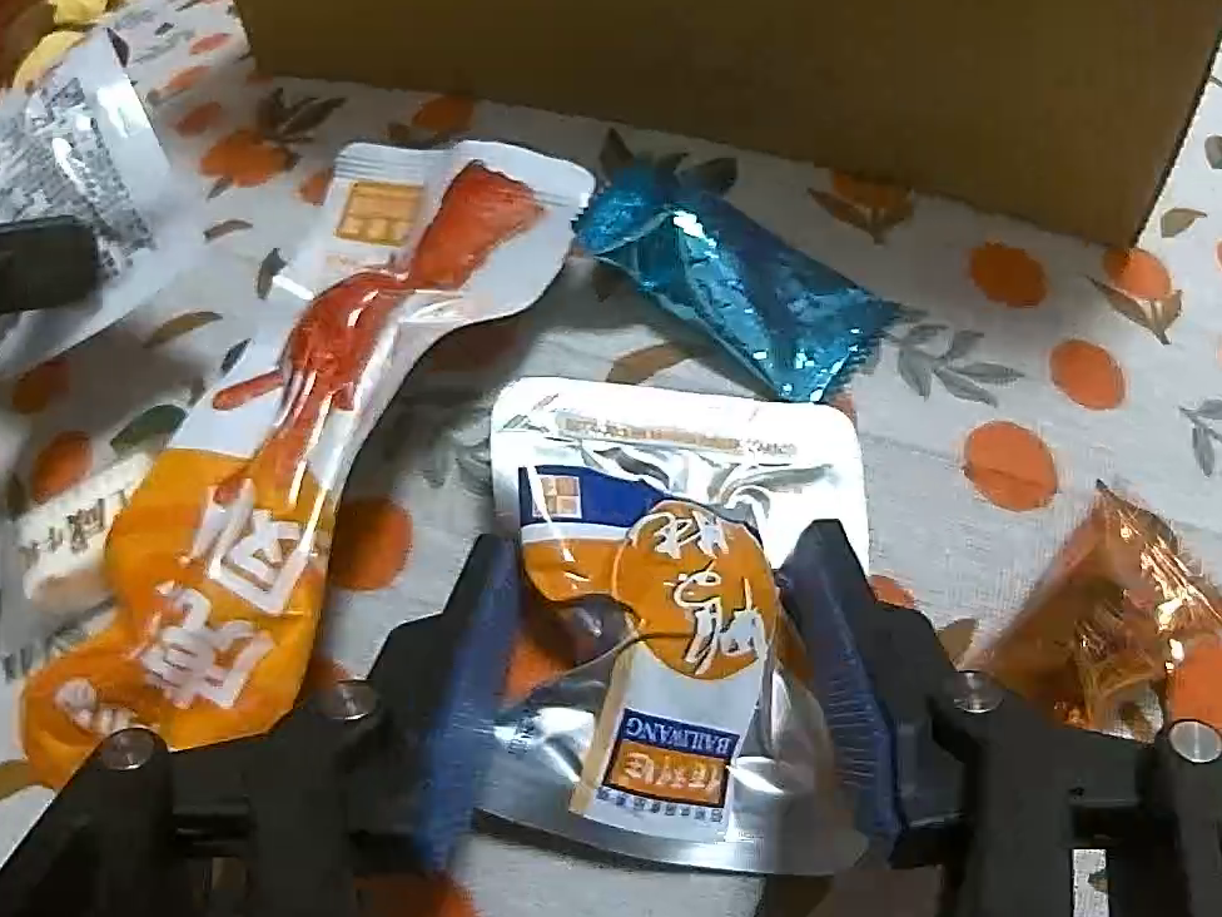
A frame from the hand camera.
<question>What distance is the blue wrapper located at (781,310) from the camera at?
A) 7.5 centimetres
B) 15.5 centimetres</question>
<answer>B)</answer>
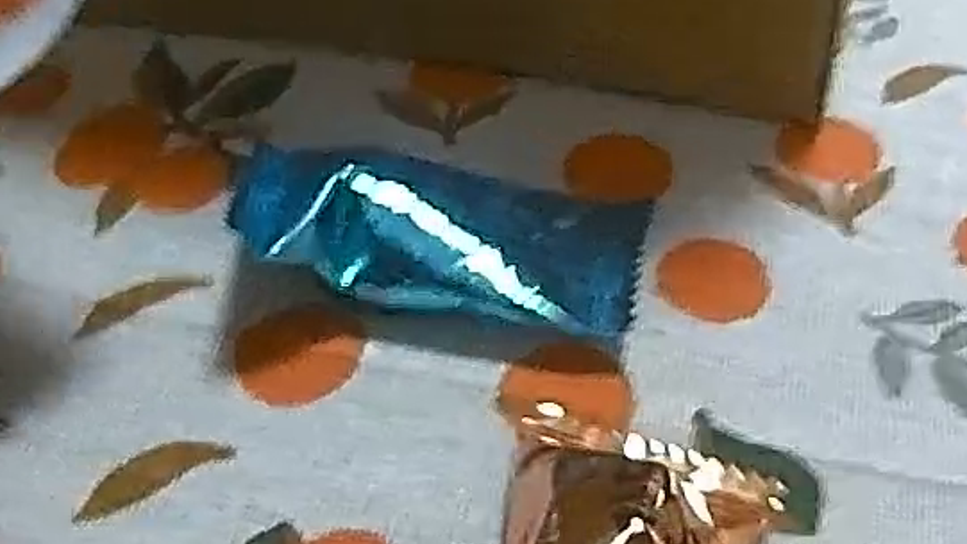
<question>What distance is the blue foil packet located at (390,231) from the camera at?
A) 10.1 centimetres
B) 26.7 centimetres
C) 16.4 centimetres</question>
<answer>C)</answer>
